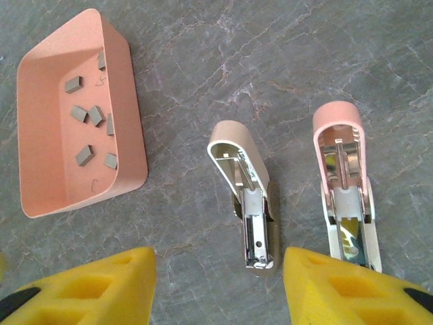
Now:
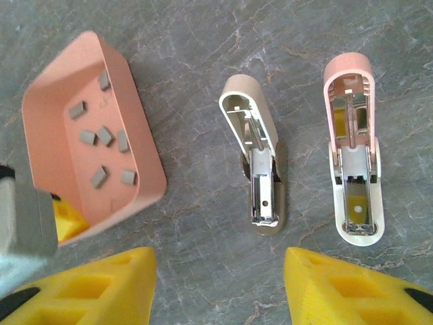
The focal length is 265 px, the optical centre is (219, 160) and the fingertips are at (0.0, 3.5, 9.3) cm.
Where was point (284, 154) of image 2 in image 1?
[276, 192]
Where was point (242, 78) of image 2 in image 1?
[230, 124]
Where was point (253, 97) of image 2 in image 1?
[242, 145]
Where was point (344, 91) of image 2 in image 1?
[334, 140]
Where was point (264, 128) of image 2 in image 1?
[254, 171]
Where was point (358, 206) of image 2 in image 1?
[354, 248]
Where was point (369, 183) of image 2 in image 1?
[363, 225]
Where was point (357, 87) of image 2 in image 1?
[347, 136]
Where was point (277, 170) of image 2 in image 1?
[270, 210]
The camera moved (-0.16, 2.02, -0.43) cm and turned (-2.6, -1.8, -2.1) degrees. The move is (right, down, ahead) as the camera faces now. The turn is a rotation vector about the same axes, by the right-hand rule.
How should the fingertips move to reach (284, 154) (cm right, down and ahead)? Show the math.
Same point in image 1: (276, 192)
Lens distortion: small
Corrected for the turn = (276, 192) rotated by (2.6, 1.8, 2.1) degrees = (283, 182)
Shift in y = 182 - 154 = 28 px
Pixels from centre = 182 - 160 = 22 px
Depth = (focal length * move down - pixels from centre * move ahead) / shift = (265 * 2.02 - 22 * (-0.43)) / 28 = (535.3 - (-9.46)) / 28 = 544.76 / 28 = 19.5 cm
Right of the camera = (x - centre x) * depth / focal length = (284 - 219) * 19.5 / 265 = 4.8 cm
Down from the camera = (y - centre y) * depth / focal length = (154 - 160) * 19.5 / 265 = -0.4 cm
Offset = (right, down, depth) - fingertips = (4.8, -0.4, 19.5) - (0.0, 3.5, 9.3) = (4.8, -3.9, 10.2) cm
Is that point where the fingertips would close? no
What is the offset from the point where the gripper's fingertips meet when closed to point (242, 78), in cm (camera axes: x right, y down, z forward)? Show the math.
Same point in image 1: (230, 124)
Lens distortion: small
Corrected for the turn = (230, 124) rotated by (2.6, 1.8, 2.1) degrees = (240, 112)
Shift in y = 112 - 78 = 34 px
Pixels from centre = 112 - 160 = -48 px
Depth = (focal length * move down - pixels from centre * move ahead) / shift = (265 * 2.02 - (-48) * (-0.43)) / 34 = (535.3 - 20.64) / 34 = 514.66 / 34 = 15.1 cm
Right of the camera = (x - centre x) * depth / focal length = (242 - 219) * 15.1 / 265 = 1.3 cm
Down from the camera = (y - centre y) * depth / focal length = (78 - 160) * 15.1 / 265 = -4.7 cm
Offset = (right, down, depth) - fingertips = (1.3, -4.7, 15.1) - (0.0, 3.5, 9.3) = (1.3, -8.2, 5.8) cm
Is that point where the fingertips would close? no
